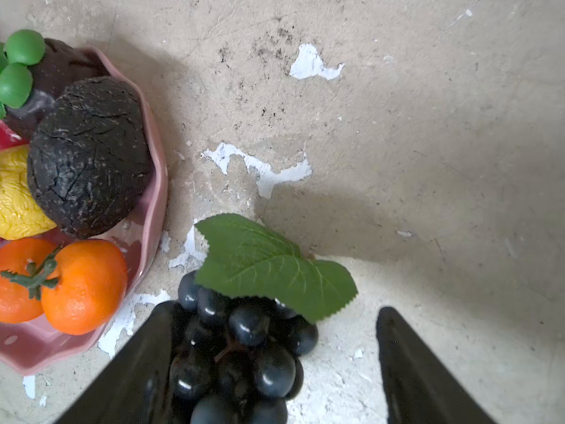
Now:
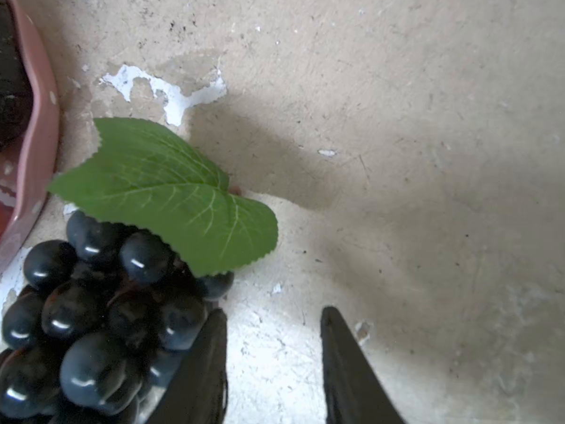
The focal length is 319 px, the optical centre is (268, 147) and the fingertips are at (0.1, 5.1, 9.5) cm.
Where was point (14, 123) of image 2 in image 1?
[139, 194]
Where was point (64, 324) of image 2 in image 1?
[187, 385]
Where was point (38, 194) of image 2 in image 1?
[152, 251]
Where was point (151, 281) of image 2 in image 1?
[255, 343]
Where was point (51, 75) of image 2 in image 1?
[163, 150]
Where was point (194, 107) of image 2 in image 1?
[282, 184]
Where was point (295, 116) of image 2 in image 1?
[375, 198]
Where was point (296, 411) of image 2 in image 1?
out of view
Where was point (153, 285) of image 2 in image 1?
[256, 347]
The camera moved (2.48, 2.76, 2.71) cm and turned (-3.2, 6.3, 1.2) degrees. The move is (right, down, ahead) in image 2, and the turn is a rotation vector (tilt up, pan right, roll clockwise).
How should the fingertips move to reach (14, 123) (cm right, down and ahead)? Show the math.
Same point in image 1: (139, 194)
Lens distortion: small
Corrected for the turn = (139, 194) rotated by (3.2, -6.3, -1.2) degrees = (98, 181)
Disparity in x = 98 - 14 = 84 px
Pixels from centre = 98 - 268 = -170 px
Depth = (focal length × move right - pixels from centre × move ahead) / disparity = (319 × 2.48 - (-170) × 2.71) / 84 = (791.12 - (-460.7)) / 84 = 1251.82 / 84 = 14.9 cm
Right of the camera = (x - centre x) × depth / focal length = (14 - 268) × 14.9 / 319 = -11.9 cm
Down from the camera = (y - centre y) × depth / focal length = (123 - 147) × 14.9 / 319 = -1.1 cm
From the fingertips = (right, down, depth) - fingertips = (-11.9, -1.1, 14.9) - (0.1, 5.1, 9.5) = (-12.0, -6.2, 5.4) cm
Between the fingers? no
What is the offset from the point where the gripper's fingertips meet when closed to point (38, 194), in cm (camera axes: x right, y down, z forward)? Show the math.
Same point in image 1: (152, 251)
Lens distortion: small
Corrected for the turn = (152, 251) rotated by (3.2, -6.3, -1.2) degrees = (115, 239)
Disparity in x = 115 - 38 = 77 px
Pixels from centre = 115 - 268 = -153 px
Depth = (focal length × move right - pixels from centre × move ahead) / disparity = (319 × 2.48 - (-153) × 2.71) / 77 = (791.12 - (-414.63)) / 77 = 1205.75 / 77 = 15.7 cm
Right of the camera = (x - centre x) × depth / focal length = (38 - 268) × 15.7 / 319 = -11.3 cm
Down from the camera = (y - centre y) × depth / focal length = (194 - 147) × 15.7 / 319 = 2.3 cm
From the fingertips = (right, down, depth) - fingertips = (-11.3, 2.3, 15.7) - (0.1, 5.1, 9.5) = (-11.4, -2.8, 6.2) cm
Between the fingers? no
